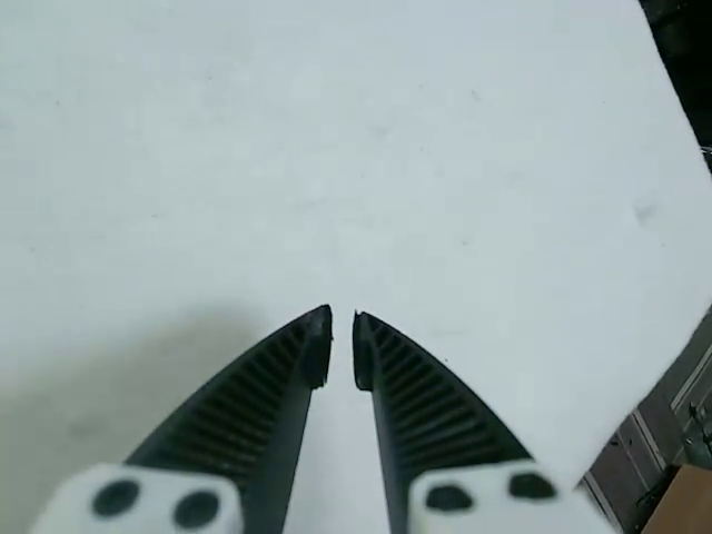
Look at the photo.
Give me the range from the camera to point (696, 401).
~155.0 cm
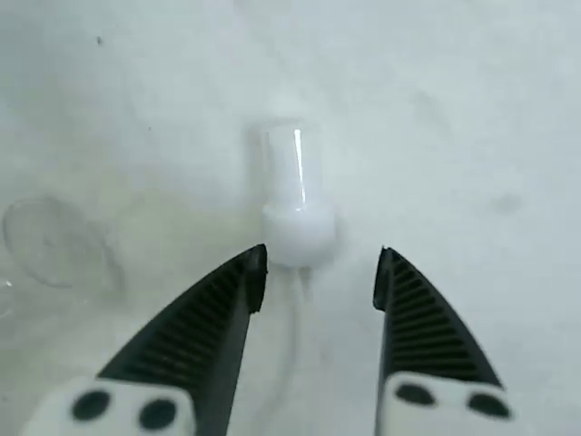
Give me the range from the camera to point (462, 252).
~14.6 cm
